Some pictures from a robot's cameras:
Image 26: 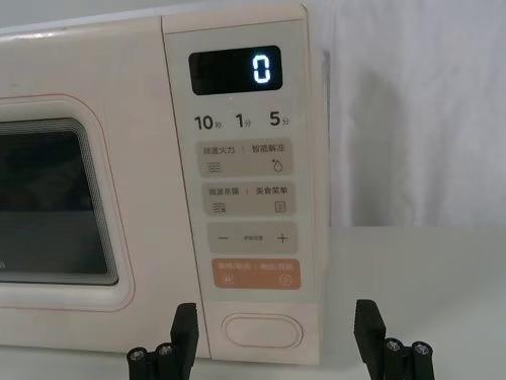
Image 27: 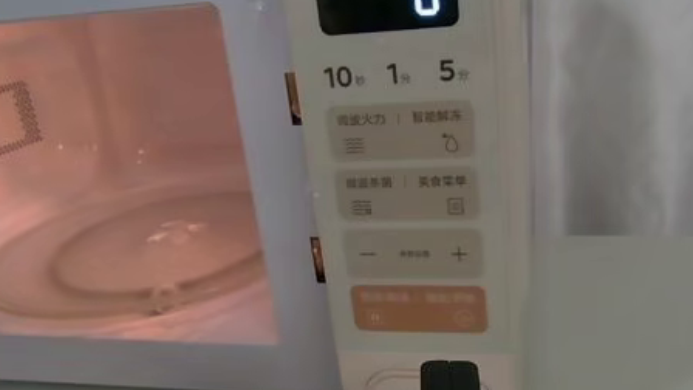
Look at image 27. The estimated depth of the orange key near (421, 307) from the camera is 10 inches.
